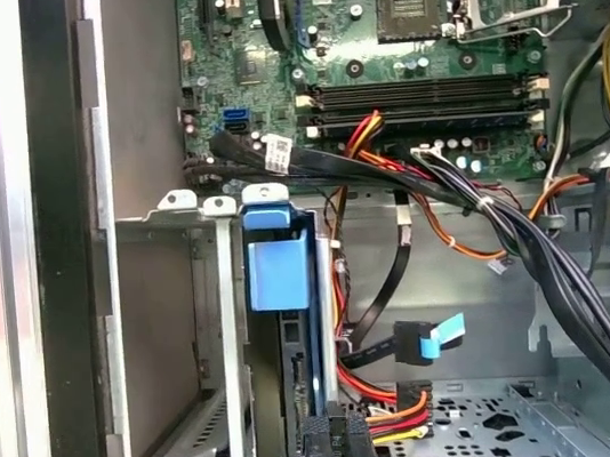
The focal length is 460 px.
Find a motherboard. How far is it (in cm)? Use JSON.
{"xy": [295, 54], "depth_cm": 30.7}
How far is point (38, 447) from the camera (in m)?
0.351
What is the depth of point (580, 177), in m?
0.267
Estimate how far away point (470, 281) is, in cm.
32.1
